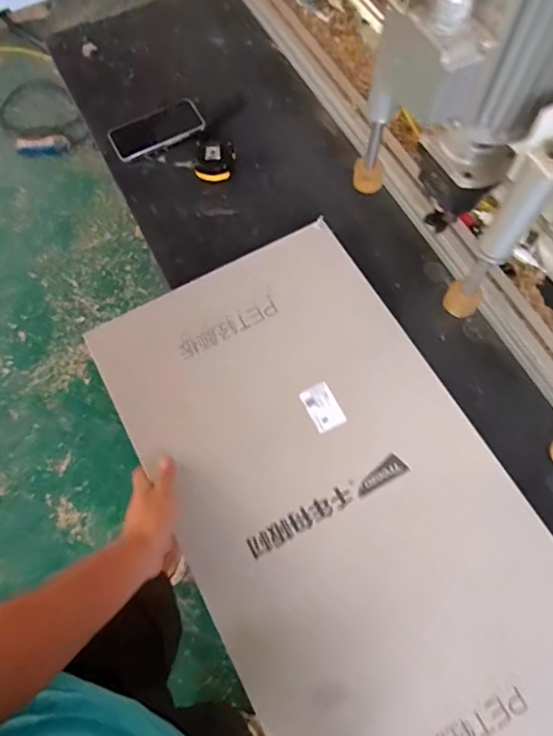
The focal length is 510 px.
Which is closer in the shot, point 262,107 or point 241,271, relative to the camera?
point 241,271

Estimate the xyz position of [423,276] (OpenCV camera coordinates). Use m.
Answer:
(0.220, -0.136, 0.754)

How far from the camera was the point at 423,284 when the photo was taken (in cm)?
74.7

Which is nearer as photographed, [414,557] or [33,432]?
[414,557]

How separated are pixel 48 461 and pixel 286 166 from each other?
3.600 feet

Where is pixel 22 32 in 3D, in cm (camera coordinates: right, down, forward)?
(-113.3, -149.7, 225.4)

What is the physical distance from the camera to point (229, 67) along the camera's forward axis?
3.006 ft

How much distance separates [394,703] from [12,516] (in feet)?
4.03

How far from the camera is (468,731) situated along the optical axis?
52.5cm

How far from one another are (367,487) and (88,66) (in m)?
0.88

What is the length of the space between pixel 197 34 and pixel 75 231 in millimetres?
1071

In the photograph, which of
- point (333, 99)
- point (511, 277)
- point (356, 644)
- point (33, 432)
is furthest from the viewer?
point (33, 432)

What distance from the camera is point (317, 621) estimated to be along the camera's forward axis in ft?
1.89

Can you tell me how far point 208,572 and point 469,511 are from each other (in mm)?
312

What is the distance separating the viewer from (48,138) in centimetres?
188.9

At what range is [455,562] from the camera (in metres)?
0.58

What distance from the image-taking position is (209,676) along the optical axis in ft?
4.14

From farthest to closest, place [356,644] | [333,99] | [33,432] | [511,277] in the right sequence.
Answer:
1. [33,432]
2. [333,99]
3. [511,277]
4. [356,644]

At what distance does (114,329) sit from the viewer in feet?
2.23

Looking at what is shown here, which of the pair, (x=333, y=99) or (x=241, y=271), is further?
(x=333, y=99)

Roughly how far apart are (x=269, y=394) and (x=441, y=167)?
0.34 m

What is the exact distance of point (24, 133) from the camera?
6.068ft

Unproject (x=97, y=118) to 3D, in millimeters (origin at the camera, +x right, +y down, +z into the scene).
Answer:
(-300, -418, 847)
